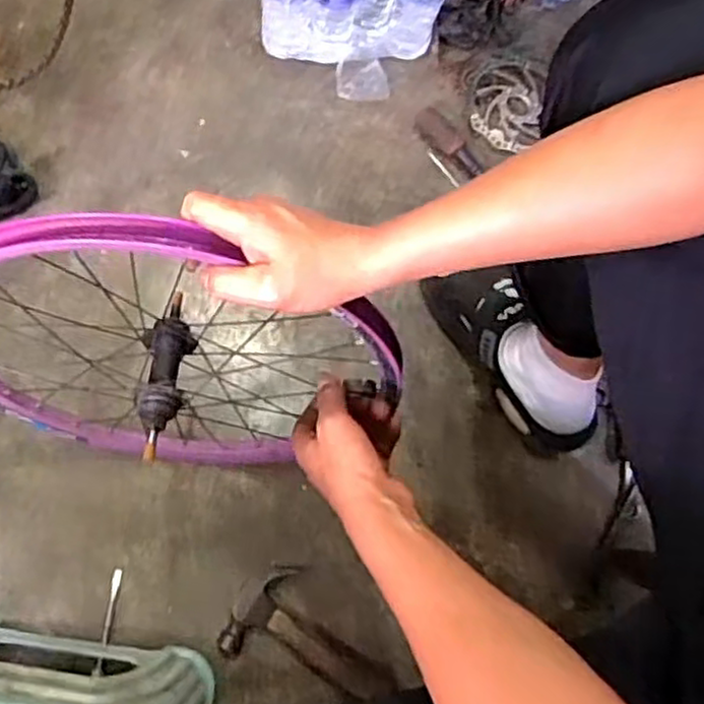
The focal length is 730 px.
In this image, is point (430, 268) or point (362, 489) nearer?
point (430, 268)

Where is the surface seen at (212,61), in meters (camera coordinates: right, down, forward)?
(-0.202, -0.419, 0.997)

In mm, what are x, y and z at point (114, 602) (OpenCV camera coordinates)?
(-254, 261, 781)

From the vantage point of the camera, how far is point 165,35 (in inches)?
39.13

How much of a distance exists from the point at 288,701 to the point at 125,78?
790mm

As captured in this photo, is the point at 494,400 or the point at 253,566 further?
the point at 494,400

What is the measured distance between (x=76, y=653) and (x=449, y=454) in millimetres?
439

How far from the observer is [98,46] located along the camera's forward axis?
951 millimetres

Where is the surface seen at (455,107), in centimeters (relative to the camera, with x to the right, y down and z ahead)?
(14.1, -34.6, 101.5)

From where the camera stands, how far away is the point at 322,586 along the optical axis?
803 millimetres

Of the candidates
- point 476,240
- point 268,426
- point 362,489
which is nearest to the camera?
point 476,240

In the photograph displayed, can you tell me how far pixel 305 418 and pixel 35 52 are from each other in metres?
0.730

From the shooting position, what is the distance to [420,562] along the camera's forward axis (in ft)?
1.615

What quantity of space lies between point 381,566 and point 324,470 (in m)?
0.090

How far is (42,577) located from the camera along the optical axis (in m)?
0.783

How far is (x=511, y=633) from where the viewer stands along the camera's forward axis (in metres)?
0.448

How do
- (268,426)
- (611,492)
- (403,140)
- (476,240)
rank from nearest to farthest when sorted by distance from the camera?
(476,240)
(268,426)
(611,492)
(403,140)

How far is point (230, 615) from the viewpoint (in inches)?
30.68

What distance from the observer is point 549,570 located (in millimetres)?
840

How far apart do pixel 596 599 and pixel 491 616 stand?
42.4 centimetres

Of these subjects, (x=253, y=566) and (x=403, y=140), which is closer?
(x=253, y=566)

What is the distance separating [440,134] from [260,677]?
0.688 metres

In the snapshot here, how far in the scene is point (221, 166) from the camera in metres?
0.918
